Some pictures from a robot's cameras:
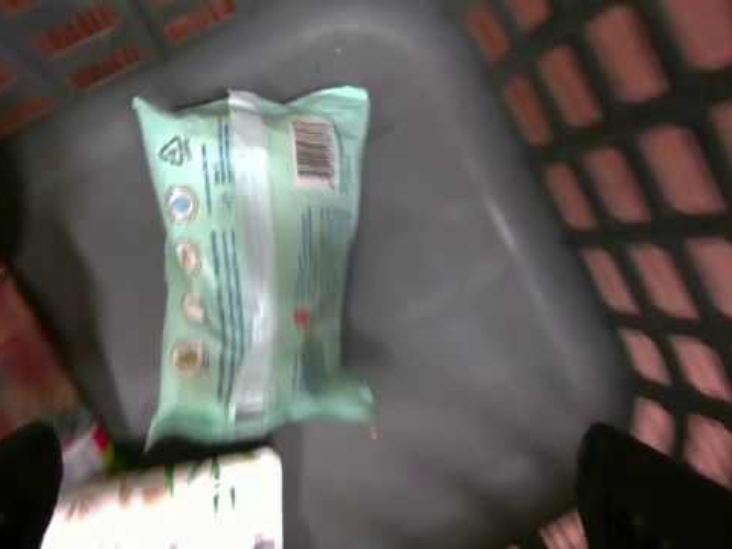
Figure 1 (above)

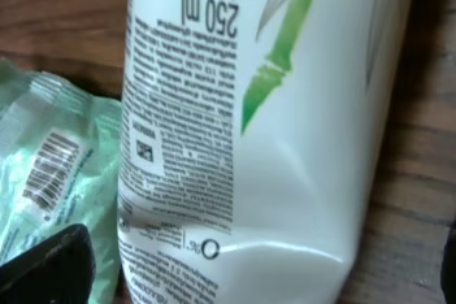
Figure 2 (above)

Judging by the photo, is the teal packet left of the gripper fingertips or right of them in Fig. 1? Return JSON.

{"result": "left"}

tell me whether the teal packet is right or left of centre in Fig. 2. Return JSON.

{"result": "left"}

